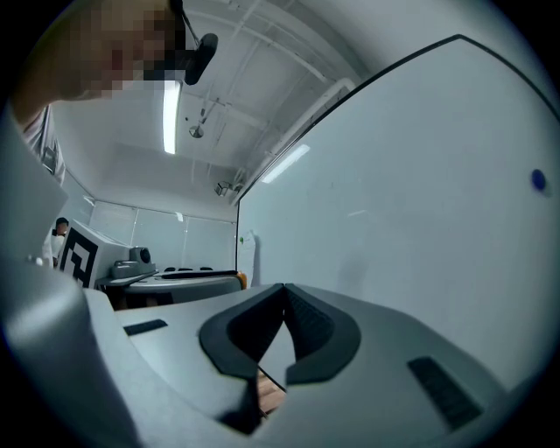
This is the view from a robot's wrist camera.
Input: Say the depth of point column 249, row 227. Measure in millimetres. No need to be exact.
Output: approximately 614 millimeters
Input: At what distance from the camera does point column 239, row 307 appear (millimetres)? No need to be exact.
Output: approximately 68 millimeters
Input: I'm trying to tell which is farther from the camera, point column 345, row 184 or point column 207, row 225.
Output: point column 207, row 225
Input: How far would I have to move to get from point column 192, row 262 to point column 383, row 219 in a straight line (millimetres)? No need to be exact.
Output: approximately 3340 millimeters
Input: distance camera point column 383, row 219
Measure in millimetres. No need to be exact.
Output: approximately 189 millimeters
